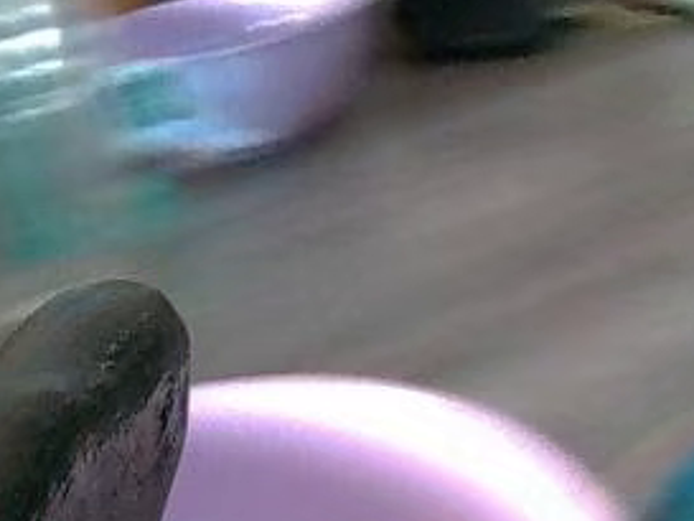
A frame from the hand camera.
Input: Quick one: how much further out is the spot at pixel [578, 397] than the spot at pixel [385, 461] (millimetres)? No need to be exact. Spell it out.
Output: One hundred five millimetres
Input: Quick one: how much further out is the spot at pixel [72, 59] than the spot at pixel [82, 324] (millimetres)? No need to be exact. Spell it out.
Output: Two hundred fifty millimetres
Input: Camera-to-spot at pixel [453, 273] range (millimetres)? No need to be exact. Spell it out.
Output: Three hundred seventy millimetres
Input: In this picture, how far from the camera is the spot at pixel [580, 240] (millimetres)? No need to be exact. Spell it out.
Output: Three hundred seventy-four millimetres
